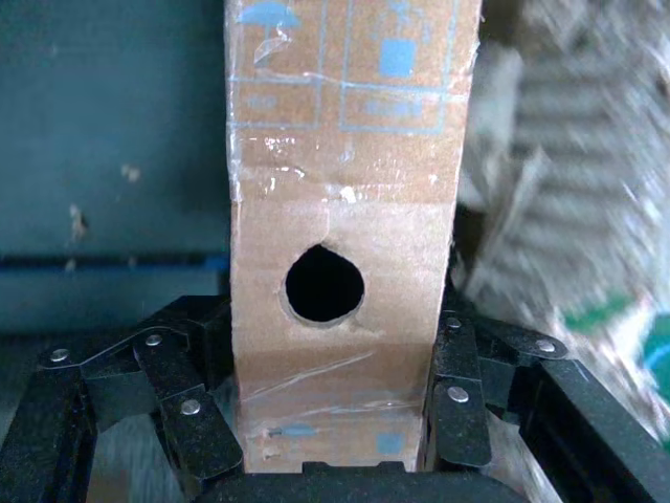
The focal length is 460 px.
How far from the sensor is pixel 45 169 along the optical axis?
21.8cm

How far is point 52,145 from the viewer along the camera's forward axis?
0.21 m

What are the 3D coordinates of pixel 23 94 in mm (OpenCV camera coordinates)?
(-149, -75, 206)

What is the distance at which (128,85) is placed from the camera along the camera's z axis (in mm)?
215

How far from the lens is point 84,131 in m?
0.22

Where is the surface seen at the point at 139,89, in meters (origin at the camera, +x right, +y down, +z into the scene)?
(-0.096, -0.079, 0.216)

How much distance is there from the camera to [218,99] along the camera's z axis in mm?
227

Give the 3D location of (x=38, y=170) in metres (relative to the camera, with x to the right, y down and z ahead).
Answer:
(-0.149, -0.041, 0.217)

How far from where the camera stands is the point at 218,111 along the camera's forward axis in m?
0.23

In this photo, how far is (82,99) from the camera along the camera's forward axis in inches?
8.35

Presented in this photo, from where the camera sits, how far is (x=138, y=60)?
0.21 metres

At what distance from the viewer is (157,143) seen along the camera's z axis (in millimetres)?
226
